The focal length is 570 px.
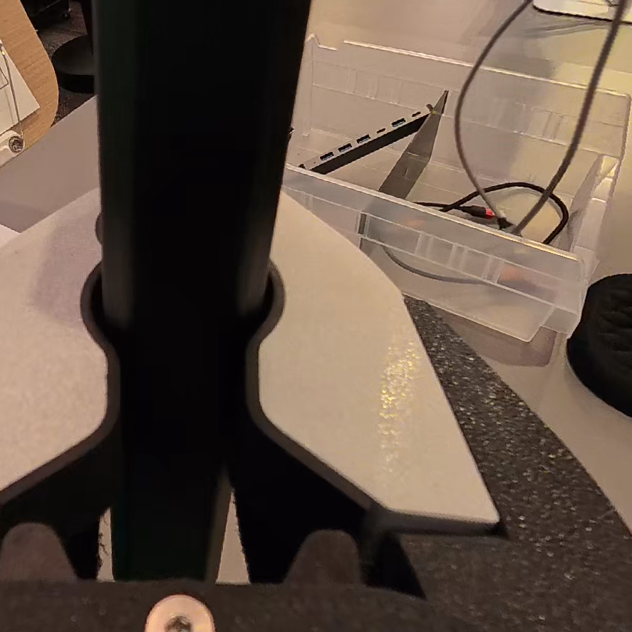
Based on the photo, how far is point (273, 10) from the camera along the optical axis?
0.053 meters

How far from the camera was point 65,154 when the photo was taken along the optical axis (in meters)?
0.580

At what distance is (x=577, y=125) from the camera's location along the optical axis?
53.7cm

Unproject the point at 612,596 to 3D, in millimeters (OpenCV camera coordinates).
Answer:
(27, 26, 69)

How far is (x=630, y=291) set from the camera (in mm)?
489

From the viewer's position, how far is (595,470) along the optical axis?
0.418m

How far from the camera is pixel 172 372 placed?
0.084 metres

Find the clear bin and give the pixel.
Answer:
(465,257)

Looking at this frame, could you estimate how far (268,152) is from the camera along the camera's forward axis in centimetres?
6.4

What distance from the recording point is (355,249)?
109 mm
